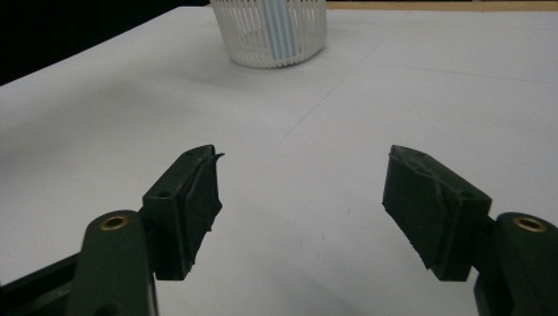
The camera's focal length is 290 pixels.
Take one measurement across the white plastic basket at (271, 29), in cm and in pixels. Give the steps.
True size ≈ 11.6 cm
Edge pixels: (223, 34), (325, 34)
Apparent size = 325 − 223 = 102 px
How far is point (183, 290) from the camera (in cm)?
14.8
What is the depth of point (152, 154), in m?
0.24
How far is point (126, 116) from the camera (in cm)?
30.0
